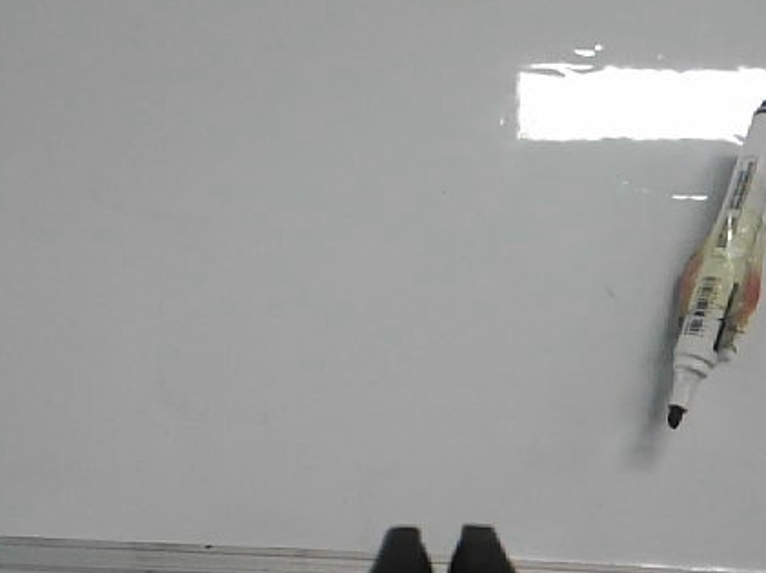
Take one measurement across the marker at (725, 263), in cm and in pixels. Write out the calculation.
Physical size ≈ 2.5 cm
Edges: (691, 257), (759, 269)
Size in pixels = sqrt((759 - 691)^2 + (269 - 257)^2) = 69 px
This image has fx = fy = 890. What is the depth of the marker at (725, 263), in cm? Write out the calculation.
Distance = focal length * physical size / size in pixels = 890 * 2.5 / 69 = 32.2 cm
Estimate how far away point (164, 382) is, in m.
0.330
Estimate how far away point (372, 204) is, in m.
0.355
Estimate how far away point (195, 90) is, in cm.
36.5
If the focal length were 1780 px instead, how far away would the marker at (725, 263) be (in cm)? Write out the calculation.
Distance = focal length * physical size / size in pixels = 1780 * 2.5 / 69 = 64.5 cm
